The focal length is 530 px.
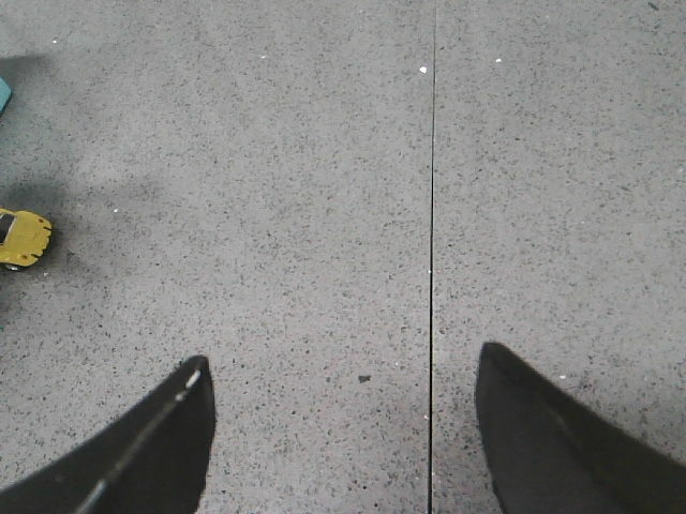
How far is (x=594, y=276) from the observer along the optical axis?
0.322 metres

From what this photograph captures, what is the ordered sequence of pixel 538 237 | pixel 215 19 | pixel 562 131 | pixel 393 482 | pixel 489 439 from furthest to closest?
pixel 215 19 → pixel 562 131 → pixel 538 237 → pixel 393 482 → pixel 489 439

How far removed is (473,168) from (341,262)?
0.117m

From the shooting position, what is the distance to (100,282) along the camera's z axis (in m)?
0.401

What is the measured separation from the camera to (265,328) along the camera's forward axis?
0.352m

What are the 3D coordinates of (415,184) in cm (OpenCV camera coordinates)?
(5.5, -4.4, 38.2)

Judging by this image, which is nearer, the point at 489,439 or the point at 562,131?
the point at 489,439

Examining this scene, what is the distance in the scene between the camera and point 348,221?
0.379 meters

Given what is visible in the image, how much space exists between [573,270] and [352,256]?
14.1 cm

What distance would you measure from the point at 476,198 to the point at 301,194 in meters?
0.128

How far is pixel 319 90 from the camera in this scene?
1.474 ft

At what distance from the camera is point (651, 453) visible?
0.072 meters

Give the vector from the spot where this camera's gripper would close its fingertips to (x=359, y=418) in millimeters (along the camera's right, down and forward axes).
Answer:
(9, 70, 195)

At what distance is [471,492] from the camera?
28.1 centimetres

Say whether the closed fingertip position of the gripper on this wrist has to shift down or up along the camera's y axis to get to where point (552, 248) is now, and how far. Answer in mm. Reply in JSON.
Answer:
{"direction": "up", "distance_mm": 29}

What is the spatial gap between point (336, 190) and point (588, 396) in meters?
0.214

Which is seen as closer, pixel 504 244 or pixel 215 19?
pixel 504 244

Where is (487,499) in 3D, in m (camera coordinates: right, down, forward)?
(0.077, 0.133, 0.278)

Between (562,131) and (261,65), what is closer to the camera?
(562,131)

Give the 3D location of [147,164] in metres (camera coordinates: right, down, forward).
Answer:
(-0.164, -0.068, 0.451)

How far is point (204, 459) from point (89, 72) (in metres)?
0.526

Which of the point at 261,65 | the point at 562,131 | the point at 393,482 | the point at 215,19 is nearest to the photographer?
the point at 393,482

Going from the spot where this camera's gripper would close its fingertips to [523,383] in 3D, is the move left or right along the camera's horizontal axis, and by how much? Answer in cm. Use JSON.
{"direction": "right", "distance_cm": 2.9}

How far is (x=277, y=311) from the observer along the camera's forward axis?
357 millimetres

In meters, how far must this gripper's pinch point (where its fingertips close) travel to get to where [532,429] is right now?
0.041

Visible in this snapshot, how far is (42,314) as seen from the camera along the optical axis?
0.398 metres

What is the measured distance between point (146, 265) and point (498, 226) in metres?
0.258
